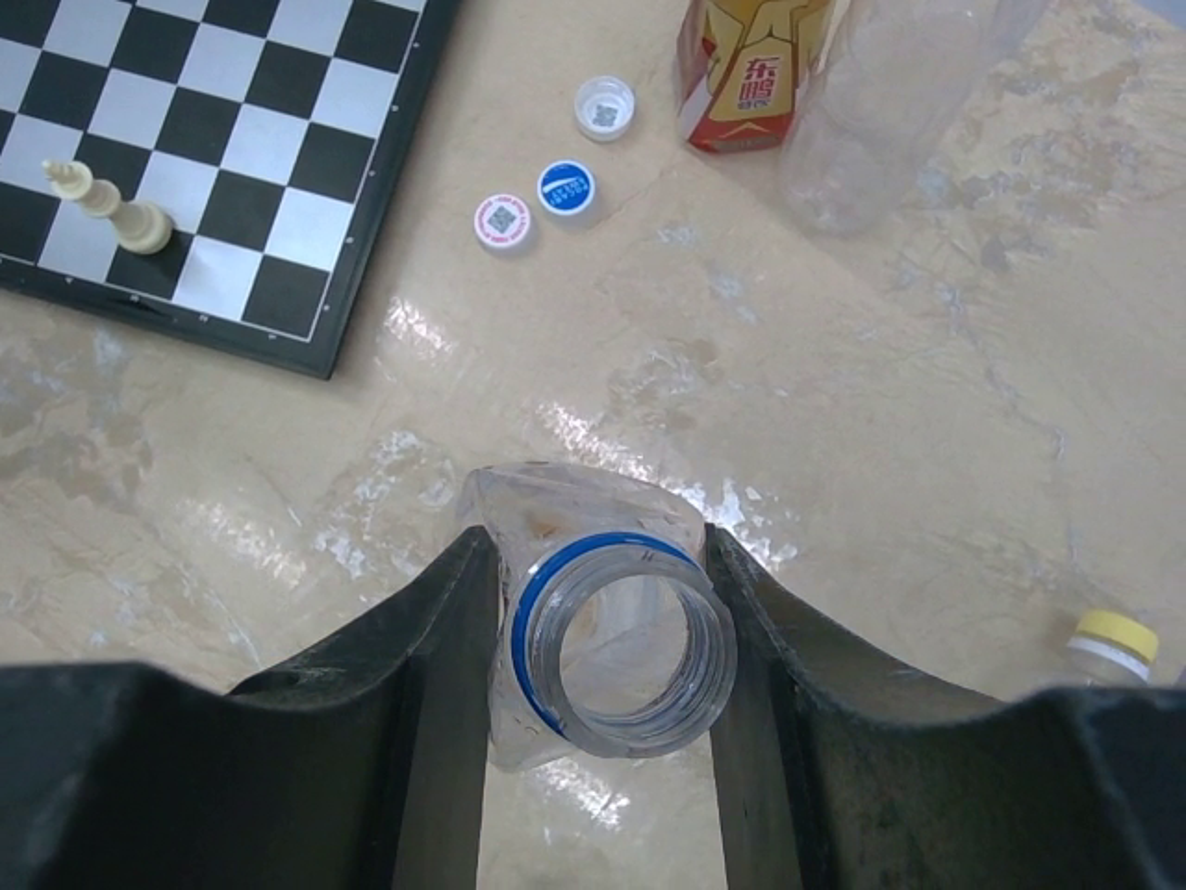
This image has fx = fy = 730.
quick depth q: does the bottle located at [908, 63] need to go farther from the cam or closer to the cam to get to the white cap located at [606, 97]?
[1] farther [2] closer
[1]
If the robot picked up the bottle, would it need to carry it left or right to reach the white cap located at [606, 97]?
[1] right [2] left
[2]
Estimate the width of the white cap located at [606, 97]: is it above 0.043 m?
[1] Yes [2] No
[2]
